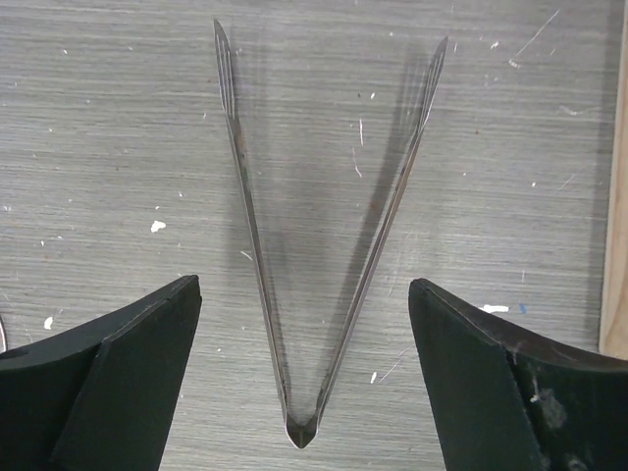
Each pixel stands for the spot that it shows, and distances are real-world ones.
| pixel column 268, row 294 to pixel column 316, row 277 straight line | 0.036m |
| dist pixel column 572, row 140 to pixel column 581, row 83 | 0.037m |
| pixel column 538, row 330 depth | 0.268m |
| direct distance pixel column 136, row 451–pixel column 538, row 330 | 0.266m |
